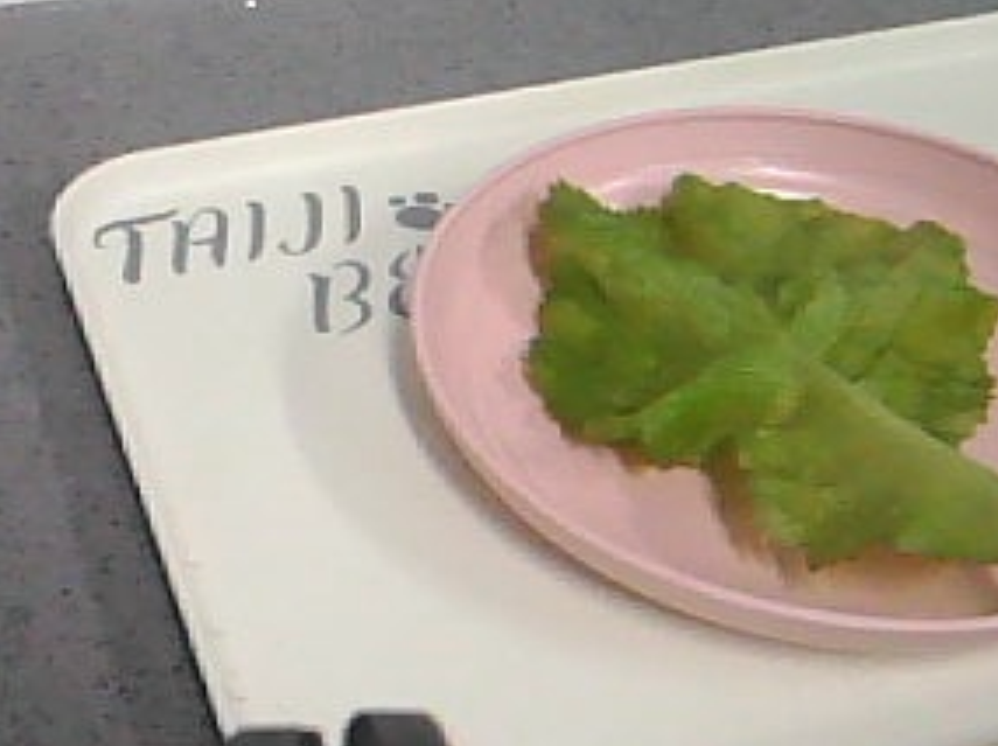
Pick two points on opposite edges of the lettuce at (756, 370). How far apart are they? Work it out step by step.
Actual size ≈ 11.5 cm
Opposite edges: (526, 358), (991, 384)
Apparent size = sqrt((991 - 526)^2 + (384 - 358)^2) = 466 px
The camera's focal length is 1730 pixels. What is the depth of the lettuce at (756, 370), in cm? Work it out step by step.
Depth = focal length * actual size / apparent size = 1730 * 11.5 / 466 = 42.7 cm
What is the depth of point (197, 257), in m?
0.488
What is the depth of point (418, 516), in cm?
40.8
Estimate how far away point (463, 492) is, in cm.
41.4
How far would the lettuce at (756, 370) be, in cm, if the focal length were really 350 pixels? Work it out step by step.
Depth = focal length * actual size / apparent size = 350 * 11.5 / 466 = 8.6 cm
